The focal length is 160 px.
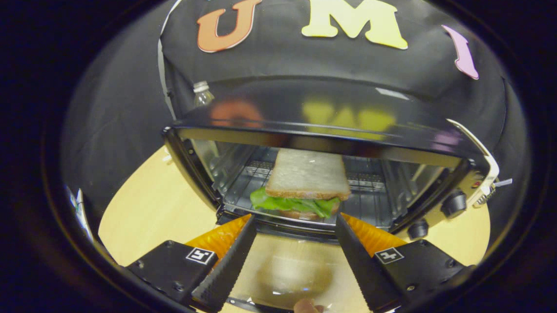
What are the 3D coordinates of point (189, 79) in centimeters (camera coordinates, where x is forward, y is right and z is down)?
(57.6, -43.3, -41.3)

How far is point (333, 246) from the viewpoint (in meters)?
0.19

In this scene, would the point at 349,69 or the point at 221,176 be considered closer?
the point at 221,176

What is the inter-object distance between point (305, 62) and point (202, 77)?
0.45m

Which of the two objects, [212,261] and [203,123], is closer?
[212,261]

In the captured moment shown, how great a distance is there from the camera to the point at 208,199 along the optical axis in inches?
7.69

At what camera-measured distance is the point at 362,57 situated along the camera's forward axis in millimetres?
353

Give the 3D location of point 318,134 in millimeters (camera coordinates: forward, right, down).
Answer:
(99, 26, -16)

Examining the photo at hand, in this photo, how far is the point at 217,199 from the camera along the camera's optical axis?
20.2cm

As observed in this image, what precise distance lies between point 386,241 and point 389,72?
555 millimetres

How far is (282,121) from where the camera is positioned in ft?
0.38

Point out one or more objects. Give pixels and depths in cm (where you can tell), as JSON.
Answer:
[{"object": "oven", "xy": [318, 110]}, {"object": "lowered door", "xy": [289, 271], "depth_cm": 16.7}]

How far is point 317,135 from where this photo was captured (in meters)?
0.10

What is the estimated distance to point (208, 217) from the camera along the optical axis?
256 mm

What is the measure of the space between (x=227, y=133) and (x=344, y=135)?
0.09 metres

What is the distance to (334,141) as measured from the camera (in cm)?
9.7

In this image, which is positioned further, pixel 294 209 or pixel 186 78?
pixel 186 78

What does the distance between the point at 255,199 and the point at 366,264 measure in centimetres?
17.6
